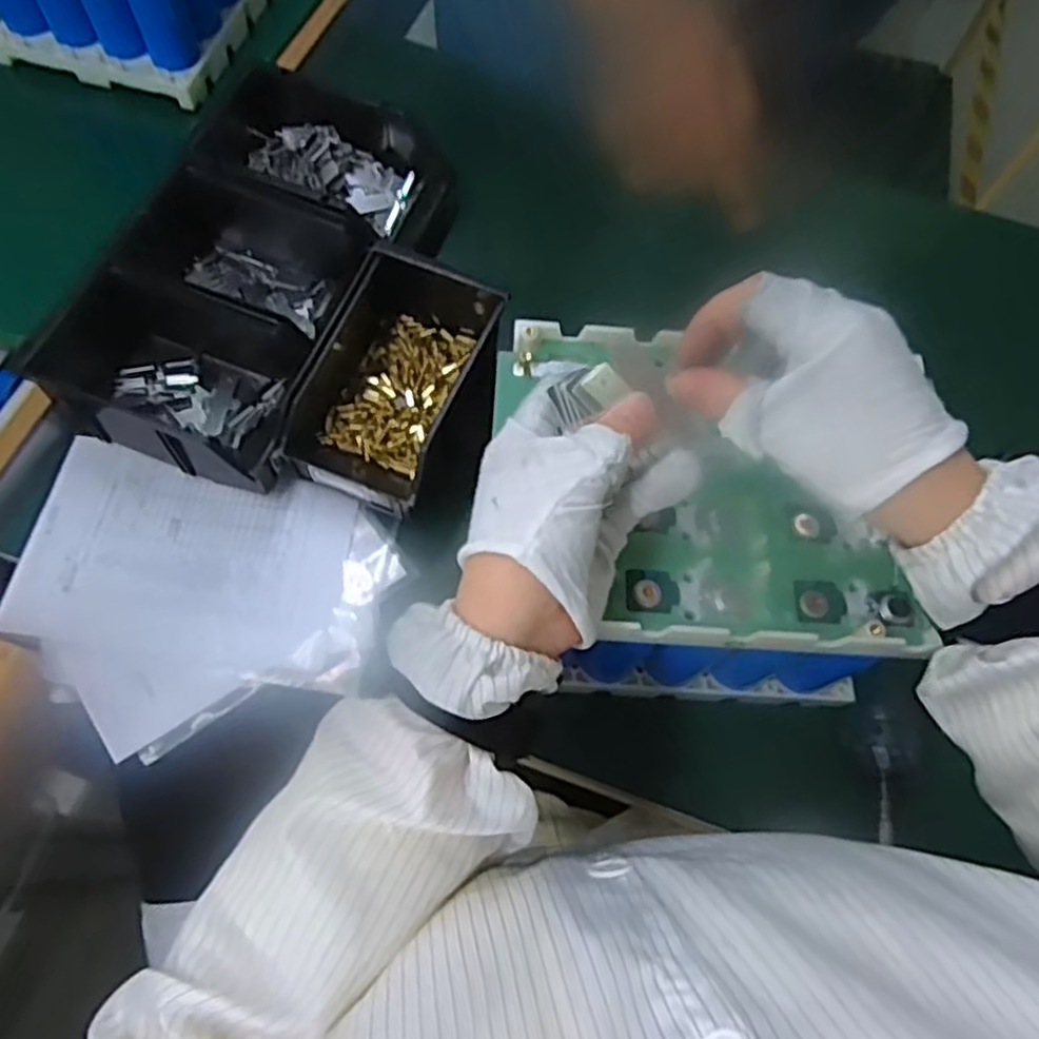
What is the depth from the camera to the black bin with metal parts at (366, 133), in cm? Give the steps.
Edges: (210, 116), (455, 213)
Real size parallel to the image plane: about 21.3 cm
Size in the image = sqrt((455 - 210)^2 + (213 - 116)^2) = 264 px
Focal length: about 750 px
Depth = focal length * real size / size in the image = 750 * 21.3 / 264 = 60.5 cm
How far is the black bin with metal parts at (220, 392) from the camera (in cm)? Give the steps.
Edges: (21, 367), (276, 467)
Real size parallel to the image plane: about 19.1 cm
Size in the image = sqrt((276 - 21)^2 + (467 - 367)^2) = 274 px
Depth = focal length * real size / size in the image = 750 * 19.1 / 274 = 52.3 cm
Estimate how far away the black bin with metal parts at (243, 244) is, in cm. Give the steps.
Edges: (142, 214), (348, 287)
Real size parallel to the image plane: about 16.3 cm
Size in the image = sqrt((348 - 142)^2 + (287 - 214)^2) = 219 px
Depth = focal length * real size / size in the image = 750 * 16.3 / 219 = 55.8 cm
